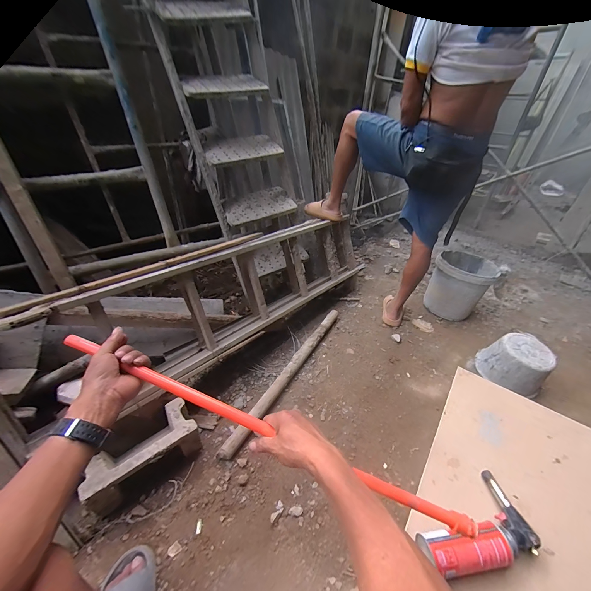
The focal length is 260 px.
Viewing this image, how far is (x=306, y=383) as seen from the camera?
1.12 metres

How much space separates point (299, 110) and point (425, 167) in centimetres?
145.1

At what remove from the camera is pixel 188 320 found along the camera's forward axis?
1.12 metres

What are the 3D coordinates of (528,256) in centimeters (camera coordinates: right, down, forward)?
(191.9, -32.1, 214.0)

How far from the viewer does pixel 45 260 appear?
0.96m

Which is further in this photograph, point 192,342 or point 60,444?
point 192,342

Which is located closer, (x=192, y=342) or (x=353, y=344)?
(x=192, y=342)

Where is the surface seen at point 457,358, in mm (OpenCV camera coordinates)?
(772, 302, 1237)

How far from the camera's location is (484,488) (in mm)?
609

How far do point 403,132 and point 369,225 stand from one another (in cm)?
156.4

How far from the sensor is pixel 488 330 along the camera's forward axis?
143.3 centimetres

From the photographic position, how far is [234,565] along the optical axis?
26.03 inches

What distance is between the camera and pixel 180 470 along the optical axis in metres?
0.83

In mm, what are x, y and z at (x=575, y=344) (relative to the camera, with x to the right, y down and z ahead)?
(1474, 256, 1366)

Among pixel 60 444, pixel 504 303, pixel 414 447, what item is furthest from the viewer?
pixel 504 303

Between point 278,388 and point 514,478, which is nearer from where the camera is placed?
point 514,478

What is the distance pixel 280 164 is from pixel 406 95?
0.65 metres

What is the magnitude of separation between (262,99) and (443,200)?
99.5 centimetres

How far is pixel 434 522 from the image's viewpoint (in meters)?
0.57

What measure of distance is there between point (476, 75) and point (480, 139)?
222mm

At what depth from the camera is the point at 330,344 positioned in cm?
129.8

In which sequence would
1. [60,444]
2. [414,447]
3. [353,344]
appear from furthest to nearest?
[353,344], [414,447], [60,444]

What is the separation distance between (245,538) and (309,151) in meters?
2.37
